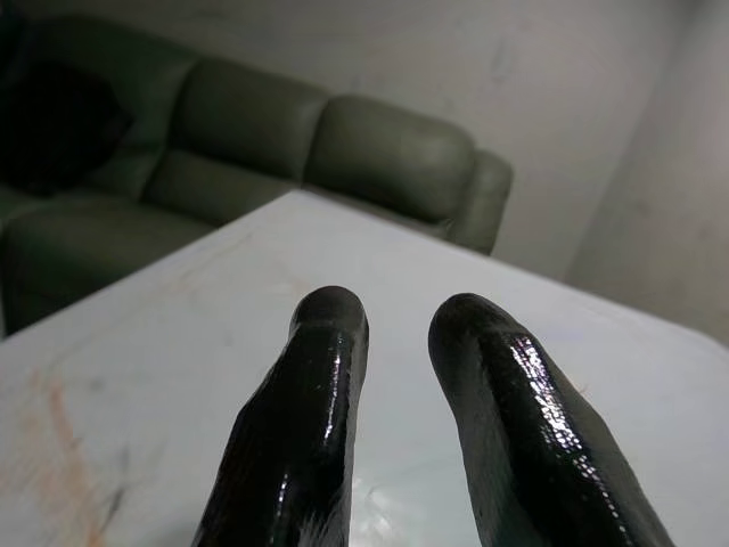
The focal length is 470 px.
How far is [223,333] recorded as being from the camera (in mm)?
332

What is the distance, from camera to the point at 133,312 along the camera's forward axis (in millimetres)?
319

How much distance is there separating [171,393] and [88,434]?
49 millimetres

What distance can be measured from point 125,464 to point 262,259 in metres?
0.295

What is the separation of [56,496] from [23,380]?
79 mm

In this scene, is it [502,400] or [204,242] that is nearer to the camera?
[502,400]

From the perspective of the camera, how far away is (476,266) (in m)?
0.740

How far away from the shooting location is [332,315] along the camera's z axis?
0.282ft

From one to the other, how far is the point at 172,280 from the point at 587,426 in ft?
1.227

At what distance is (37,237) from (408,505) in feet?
3.638

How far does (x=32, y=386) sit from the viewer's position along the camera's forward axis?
0.229m

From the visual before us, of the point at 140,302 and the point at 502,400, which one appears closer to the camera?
the point at 502,400

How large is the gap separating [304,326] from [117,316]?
0.918 ft

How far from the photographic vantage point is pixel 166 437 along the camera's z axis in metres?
0.229

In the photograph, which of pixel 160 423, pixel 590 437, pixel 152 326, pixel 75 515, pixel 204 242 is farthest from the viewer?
pixel 204 242

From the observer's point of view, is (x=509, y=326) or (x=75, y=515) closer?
(x=509, y=326)

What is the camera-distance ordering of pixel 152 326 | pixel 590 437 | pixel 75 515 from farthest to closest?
pixel 152 326 → pixel 75 515 → pixel 590 437

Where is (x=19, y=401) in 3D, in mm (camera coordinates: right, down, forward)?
(-171, 63, 219)

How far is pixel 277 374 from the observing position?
0.070 meters

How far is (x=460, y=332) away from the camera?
86 millimetres

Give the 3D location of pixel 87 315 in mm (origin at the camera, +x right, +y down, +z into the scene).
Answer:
(-189, 29, 299)

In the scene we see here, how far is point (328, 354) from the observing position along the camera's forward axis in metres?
0.071

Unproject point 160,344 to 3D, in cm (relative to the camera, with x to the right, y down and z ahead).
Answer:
(-13.8, 4.8, 29.6)
